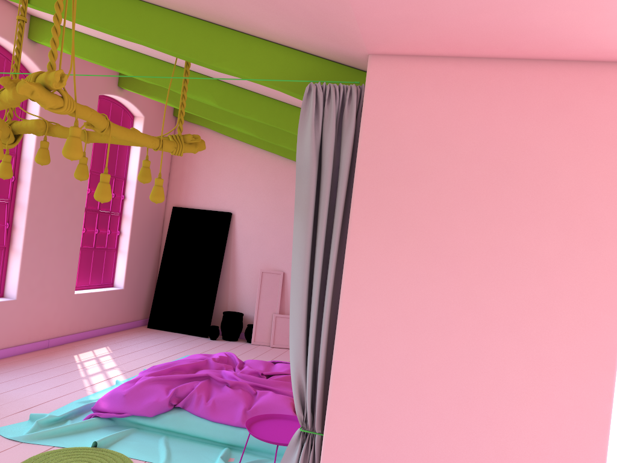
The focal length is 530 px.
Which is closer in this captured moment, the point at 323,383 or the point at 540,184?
the point at 540,184

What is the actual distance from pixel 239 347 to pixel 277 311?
35.8 inches

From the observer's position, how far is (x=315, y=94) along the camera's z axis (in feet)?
10.2

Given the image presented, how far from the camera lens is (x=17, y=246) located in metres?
6.66

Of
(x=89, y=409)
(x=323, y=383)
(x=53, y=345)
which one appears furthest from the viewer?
(x=53, y=345)

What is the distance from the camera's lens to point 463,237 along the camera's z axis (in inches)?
111

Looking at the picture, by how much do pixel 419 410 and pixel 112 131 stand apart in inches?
95.0

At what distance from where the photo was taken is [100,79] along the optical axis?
7.71 metres

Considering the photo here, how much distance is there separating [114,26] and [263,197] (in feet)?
19.0

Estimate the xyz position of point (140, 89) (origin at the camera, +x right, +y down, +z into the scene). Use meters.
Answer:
(-2.51, -2.22, 8.01)

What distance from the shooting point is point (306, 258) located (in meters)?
3.10

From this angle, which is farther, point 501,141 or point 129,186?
point 129,186

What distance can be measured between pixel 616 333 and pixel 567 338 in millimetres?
227

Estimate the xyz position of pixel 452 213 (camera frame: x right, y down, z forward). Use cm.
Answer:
(77, -13, 285)

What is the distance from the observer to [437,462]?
9.24 feet

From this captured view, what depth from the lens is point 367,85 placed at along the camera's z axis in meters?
2.98

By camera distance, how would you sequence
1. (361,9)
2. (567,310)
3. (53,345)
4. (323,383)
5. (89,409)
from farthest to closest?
(53,345) → (89,409) → (323,383) → (567,310) → (361,9)

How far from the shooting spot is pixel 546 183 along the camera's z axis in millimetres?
2738

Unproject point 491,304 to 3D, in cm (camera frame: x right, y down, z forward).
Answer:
(95, 35, 278)

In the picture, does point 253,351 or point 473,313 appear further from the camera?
point 253,351

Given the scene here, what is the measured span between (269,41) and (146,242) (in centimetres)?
662

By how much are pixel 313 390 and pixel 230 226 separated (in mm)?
6640

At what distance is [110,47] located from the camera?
606 cm
